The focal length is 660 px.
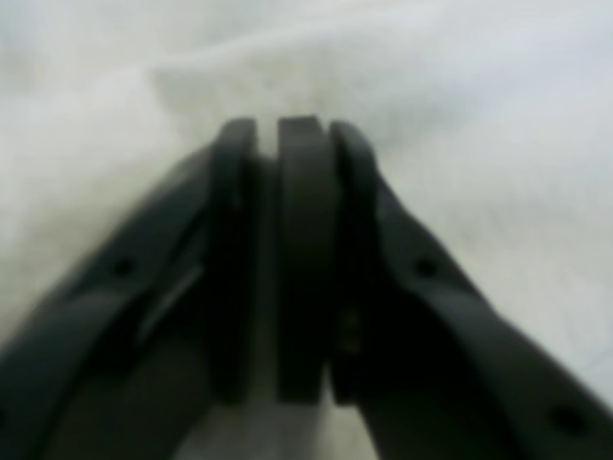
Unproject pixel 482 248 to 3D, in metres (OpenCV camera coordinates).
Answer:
(0.037, 0.004, 0.141)

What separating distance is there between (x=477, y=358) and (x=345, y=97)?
75 mm

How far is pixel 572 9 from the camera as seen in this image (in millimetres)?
160

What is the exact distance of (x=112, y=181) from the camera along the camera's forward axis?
115 millimetres

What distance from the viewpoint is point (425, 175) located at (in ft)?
0.454

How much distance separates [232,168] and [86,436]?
46 mm

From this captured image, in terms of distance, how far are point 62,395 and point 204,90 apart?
0.073 metres

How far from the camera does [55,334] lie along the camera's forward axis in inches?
2.87

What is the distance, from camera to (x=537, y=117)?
6.00 inches

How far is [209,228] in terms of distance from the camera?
3.67 inches

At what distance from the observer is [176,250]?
8.9cm

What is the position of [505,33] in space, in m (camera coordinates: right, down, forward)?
(0.046, -0.046, 0.152)

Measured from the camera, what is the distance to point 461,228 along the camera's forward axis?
0.458 ft

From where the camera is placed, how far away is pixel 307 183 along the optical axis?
0.097 m

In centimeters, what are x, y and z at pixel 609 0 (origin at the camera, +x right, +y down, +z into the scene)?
(7.5, -5.7, 16.3)
